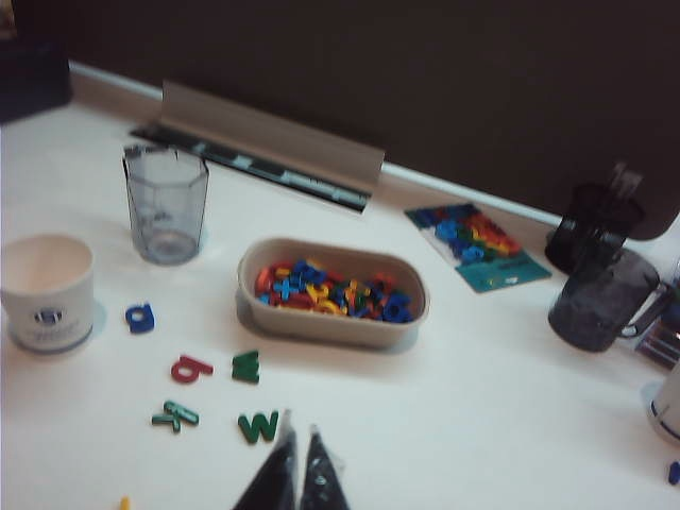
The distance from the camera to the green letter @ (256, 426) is 38.8 cm.
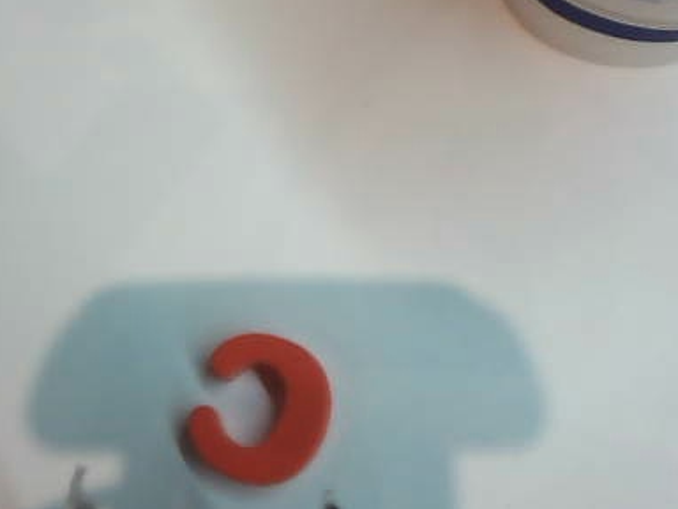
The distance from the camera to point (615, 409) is 13.8 cm.
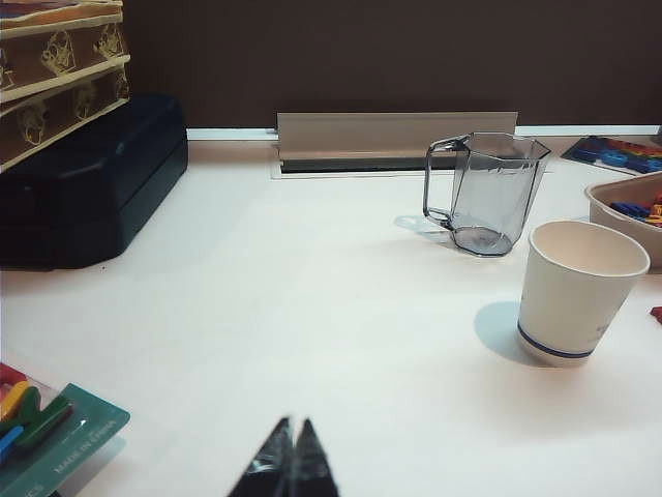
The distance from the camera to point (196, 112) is 68.7 cm.
